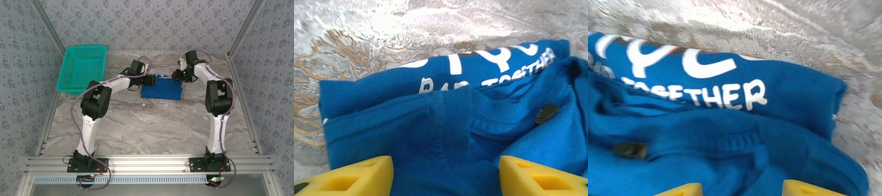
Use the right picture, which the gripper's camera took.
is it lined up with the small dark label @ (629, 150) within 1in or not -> no
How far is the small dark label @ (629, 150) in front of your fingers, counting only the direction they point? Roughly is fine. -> around 3cm
